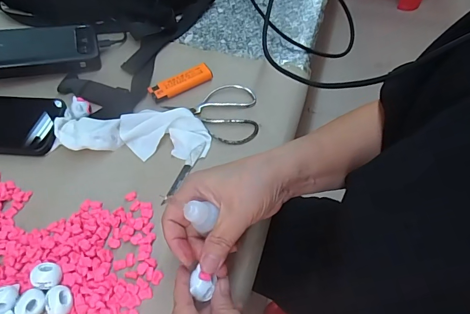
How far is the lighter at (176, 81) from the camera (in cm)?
44.9
